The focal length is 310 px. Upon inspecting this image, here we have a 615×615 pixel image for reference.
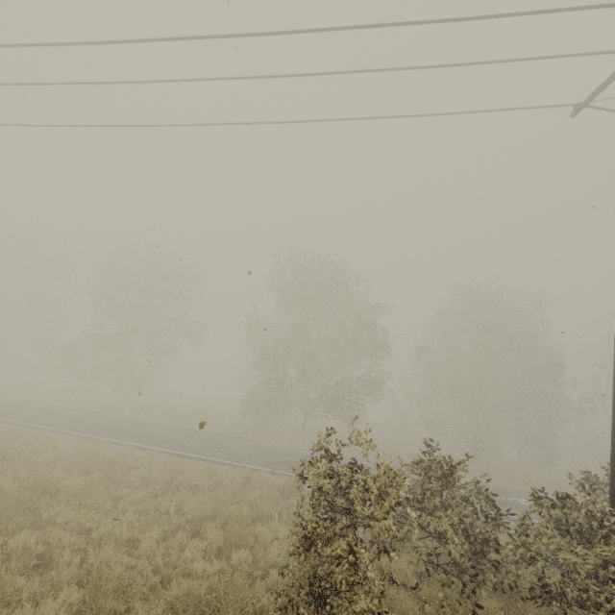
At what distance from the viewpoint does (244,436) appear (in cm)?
2144

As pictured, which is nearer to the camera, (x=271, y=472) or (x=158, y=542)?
(x=158, y=542)

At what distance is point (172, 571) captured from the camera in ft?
18.4

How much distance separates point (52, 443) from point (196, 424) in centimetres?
1373

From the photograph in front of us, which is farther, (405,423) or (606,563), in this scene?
(405,423)

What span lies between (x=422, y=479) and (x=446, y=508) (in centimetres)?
148

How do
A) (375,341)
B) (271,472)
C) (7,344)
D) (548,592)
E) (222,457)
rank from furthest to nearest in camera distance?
1. (7,344)
2. (375,341)
3. (222,457)
4. (271,472)
5. (548,592)

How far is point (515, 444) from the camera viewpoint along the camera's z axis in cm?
2984

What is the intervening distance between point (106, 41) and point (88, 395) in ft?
100

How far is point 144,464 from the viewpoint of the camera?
1109cm

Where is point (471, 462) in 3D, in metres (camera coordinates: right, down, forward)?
(13.10, 12.40, 24.58)

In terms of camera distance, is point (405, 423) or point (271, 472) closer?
point (271, 472)

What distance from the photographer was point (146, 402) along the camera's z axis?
31469 millimetres

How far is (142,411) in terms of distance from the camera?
25.1m

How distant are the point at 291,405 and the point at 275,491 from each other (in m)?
17.1

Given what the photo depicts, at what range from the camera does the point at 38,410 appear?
1792 cm

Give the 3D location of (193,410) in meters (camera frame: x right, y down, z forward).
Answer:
(-11.14, 10.11, 30.09)

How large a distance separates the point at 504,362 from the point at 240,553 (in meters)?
31.5

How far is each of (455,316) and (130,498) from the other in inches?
1181

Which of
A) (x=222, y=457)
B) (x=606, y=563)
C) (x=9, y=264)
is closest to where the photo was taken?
(x=606, y=563)

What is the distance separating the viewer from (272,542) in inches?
288

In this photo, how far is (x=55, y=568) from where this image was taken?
5.11 m
